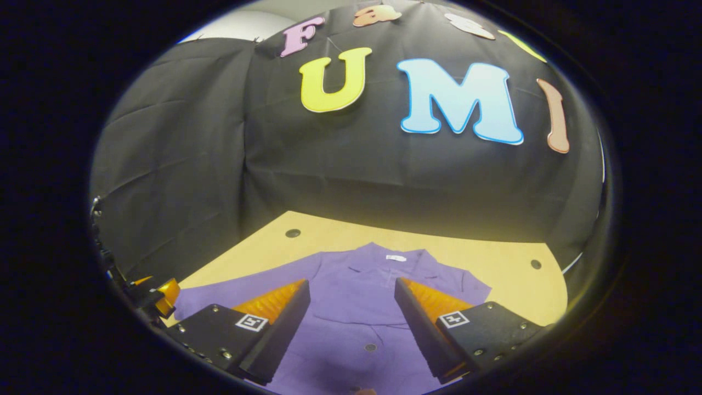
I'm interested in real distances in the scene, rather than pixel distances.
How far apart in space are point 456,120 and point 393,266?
1.509 ft

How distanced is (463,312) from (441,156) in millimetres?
451

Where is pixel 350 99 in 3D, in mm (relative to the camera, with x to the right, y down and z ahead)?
(-5, -366, 468)

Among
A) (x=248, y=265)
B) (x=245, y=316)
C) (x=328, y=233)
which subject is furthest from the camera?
(x=328, y=233)

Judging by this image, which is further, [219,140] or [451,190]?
[219,140]

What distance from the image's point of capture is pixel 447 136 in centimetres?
39.2

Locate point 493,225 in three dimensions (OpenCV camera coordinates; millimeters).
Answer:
(455, 85, 429)

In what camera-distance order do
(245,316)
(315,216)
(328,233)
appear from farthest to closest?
(315,216), (328,233), (245,316)

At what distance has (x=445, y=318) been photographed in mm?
67

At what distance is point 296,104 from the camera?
55.2 cm

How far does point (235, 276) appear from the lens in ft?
1.128

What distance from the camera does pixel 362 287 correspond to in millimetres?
334

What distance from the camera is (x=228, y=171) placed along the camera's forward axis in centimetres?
76.9

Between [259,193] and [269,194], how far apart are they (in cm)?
7.7

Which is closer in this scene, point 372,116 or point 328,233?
point 372,116

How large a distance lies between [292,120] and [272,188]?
355 millimetres

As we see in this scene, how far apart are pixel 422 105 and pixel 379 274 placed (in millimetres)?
509

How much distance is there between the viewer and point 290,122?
0.589 m

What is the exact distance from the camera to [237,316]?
63 millimetres

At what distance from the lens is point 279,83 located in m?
0.553

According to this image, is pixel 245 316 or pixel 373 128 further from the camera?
pixel 373 128

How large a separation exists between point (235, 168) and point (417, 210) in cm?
89.2

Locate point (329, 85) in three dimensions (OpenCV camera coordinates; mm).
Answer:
(-78, -457, 483)
